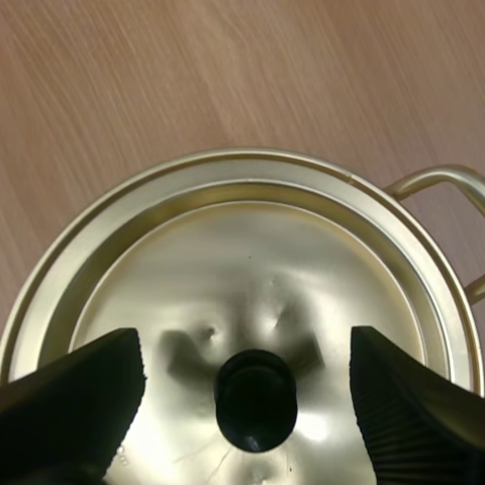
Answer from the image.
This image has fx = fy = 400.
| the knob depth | 11.4 cm. |
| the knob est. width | 2.4 cm. |
